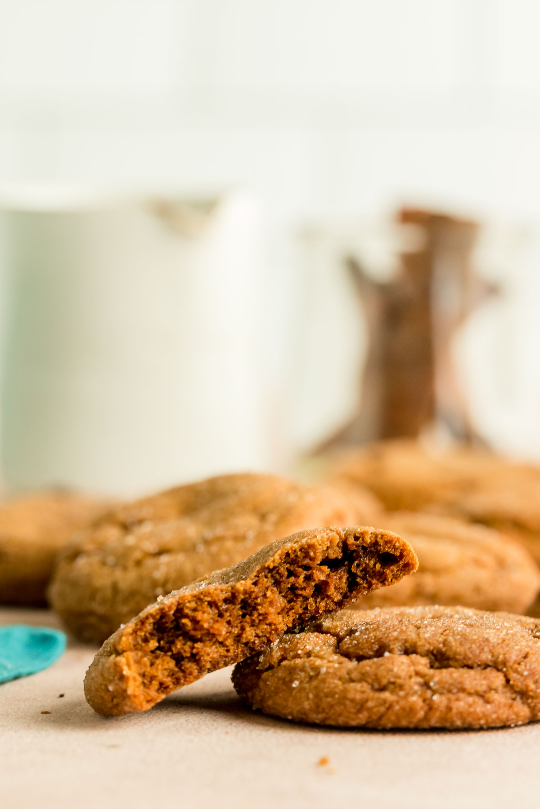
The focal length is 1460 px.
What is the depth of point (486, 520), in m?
0.411
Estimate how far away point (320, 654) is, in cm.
29.7
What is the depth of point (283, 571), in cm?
29.4
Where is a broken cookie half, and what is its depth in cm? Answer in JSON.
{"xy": [240, 612], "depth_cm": 29.3}
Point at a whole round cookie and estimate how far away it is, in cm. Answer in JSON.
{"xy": [182, 544], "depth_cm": 35.6}
